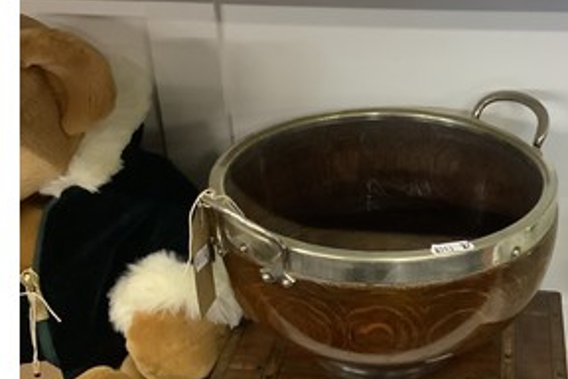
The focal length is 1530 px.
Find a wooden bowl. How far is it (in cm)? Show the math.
Location: (385, 233)
Endpoints: (219, 245), (555, 222)
Size in pixels = √((555 − 219)² + (245 − 222)²) = 337 px
Physical size ≈ 22.9 cm
Distance = focal length × physical size / size in pixels = 1530 × 22.9 / 337 = 104.0 cm
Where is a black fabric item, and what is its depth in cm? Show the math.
Location: (103, 255)
Endpoints: (44, 360), (158, 154)
Size in pixels = √((158 − 44)² + (360 − 154)²) = 235 px
Physical size ≈ 16.9 cm
Distance = focal length × physical size / size in pixels = 1530 × 16.9 / 235 = 110.0 cm
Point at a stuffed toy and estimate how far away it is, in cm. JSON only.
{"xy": [107, 277], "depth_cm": 110.1}
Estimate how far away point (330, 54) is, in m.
1.154
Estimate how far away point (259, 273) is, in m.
0.974
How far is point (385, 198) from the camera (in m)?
1.118
